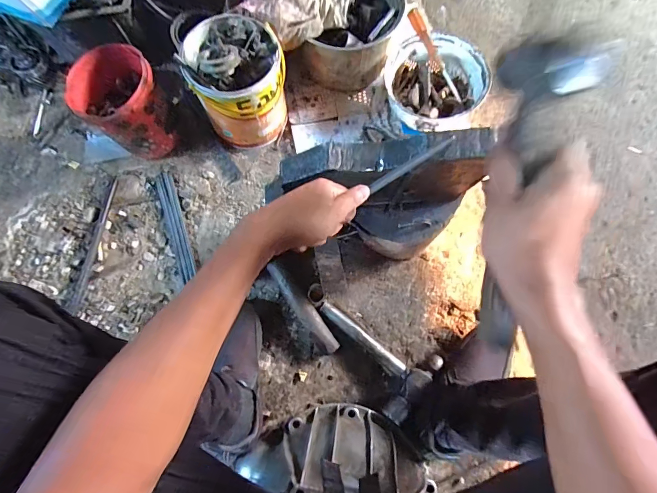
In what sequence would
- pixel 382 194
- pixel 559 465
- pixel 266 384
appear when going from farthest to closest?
pixel 266 384, pixel 382 194, pixel 559 465

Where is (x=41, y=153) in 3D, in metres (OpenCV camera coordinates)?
(-0.612, -0.198, 0.782)

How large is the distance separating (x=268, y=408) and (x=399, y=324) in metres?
0.289

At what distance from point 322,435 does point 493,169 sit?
1.589ft

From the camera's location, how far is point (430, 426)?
0.590 metres

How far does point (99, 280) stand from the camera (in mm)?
732

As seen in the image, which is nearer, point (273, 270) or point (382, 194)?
point (382, 194)

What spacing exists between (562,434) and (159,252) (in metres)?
0.722

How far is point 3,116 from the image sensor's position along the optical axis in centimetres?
81.1

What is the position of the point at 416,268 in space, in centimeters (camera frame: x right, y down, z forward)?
(17.9, 4.5, 74.5)

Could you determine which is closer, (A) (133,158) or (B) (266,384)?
(B) (266,384)

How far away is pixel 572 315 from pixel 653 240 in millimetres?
726

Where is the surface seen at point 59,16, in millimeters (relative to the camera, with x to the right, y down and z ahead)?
(-507, -434, 691)

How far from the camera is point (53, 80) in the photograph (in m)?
0.836

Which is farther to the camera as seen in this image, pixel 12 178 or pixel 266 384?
pixel 12 178

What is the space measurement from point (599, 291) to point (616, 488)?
0.633 meters

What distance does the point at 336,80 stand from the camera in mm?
795

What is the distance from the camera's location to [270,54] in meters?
0.655

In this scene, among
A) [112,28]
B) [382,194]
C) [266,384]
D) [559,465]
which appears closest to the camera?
[559,465]

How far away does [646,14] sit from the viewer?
952 mm

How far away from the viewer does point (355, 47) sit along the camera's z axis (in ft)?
2.444

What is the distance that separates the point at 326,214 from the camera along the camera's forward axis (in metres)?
0.341

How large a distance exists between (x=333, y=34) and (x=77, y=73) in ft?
1.668
